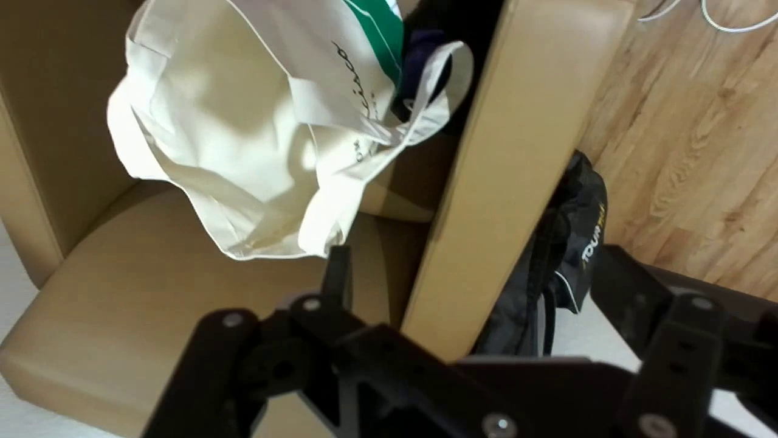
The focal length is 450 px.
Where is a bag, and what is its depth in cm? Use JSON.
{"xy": [243, 122], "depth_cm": 54.4}
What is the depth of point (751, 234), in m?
1.15
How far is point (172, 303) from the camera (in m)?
0.68
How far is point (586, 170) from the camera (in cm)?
100.4
